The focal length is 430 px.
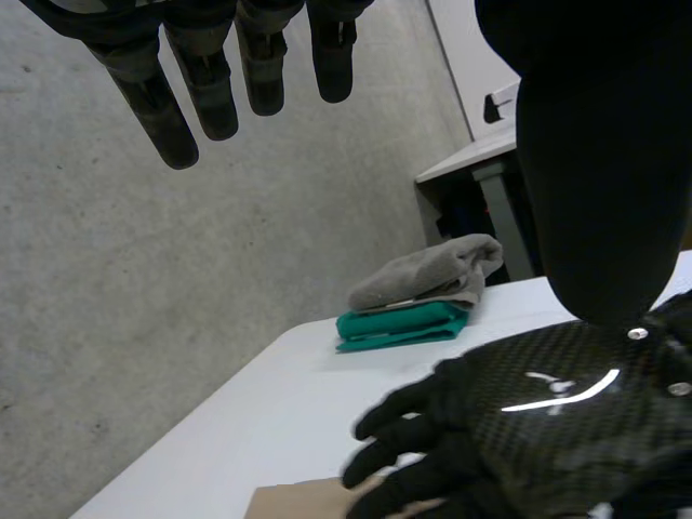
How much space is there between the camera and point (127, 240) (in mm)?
699

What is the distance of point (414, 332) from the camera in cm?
61.7

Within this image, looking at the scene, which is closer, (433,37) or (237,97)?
(237,97)

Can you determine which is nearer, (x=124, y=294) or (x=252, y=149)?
(x=124, y=294)

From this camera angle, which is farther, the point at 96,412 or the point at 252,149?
the point at 252,149

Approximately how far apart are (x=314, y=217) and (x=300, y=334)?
14.45 inches

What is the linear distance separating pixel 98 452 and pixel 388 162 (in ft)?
4.174

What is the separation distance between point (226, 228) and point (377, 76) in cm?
107.0

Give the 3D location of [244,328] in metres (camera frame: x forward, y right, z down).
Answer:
(0.865, -0.208, 0.133)

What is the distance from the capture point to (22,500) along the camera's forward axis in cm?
52.2

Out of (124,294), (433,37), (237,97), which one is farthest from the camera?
(433,37)

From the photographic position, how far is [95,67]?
71.6 cm

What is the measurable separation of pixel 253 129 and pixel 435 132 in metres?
1.278

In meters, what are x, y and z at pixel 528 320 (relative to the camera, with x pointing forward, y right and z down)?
(0.550, 0.236, 0.075)

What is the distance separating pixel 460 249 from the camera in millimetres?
585

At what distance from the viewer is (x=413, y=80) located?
196.1cm

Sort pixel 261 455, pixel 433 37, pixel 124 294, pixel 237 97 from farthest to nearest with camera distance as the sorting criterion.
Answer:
pixel 433 37 > pixel 237 97 > pixel 124 294 > pixel 261 455

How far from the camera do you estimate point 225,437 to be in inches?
22.96

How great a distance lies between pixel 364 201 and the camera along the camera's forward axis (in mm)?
1373

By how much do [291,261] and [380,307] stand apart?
16.12 inches

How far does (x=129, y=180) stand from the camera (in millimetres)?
725

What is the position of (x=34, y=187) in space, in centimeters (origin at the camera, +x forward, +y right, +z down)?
(60.3, -44.9, -10.8)

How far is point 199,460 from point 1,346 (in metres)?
0.290
